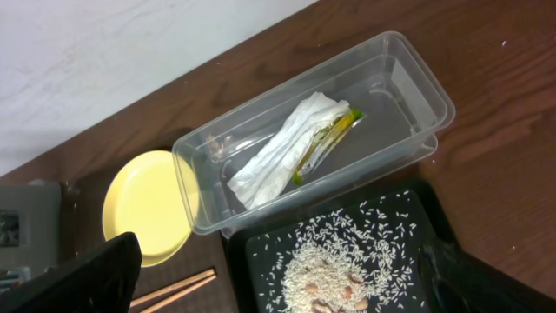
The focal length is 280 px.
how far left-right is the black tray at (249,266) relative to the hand That's 3.8 cm left.
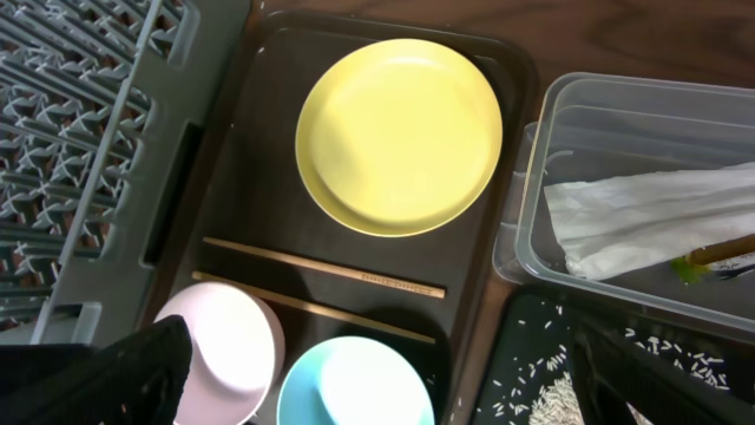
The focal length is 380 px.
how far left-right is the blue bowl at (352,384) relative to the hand That's 1.9 cm left.
